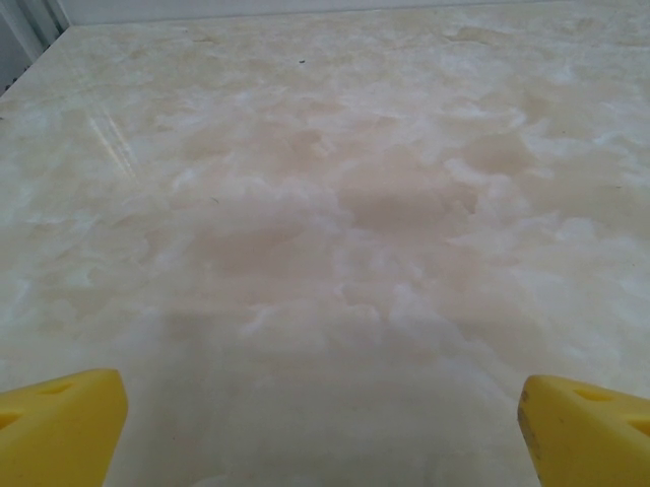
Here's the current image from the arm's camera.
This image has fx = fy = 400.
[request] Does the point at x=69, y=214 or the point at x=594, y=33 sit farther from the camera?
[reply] point at x=594, y=33
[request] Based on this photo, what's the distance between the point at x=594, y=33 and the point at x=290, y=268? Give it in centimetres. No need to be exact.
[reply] 30
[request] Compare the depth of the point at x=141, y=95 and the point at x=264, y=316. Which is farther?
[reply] point at x=141, y=95
